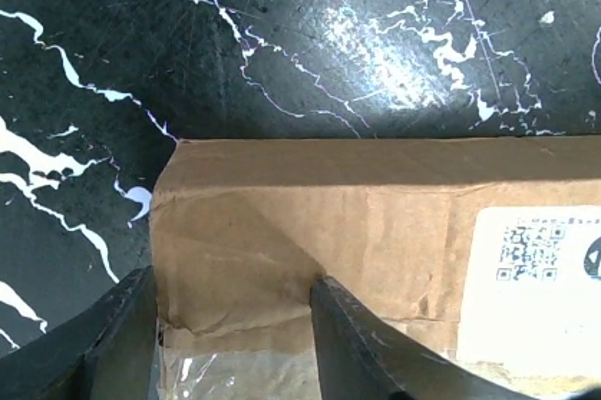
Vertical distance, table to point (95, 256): 0 mm
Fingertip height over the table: 67 mm
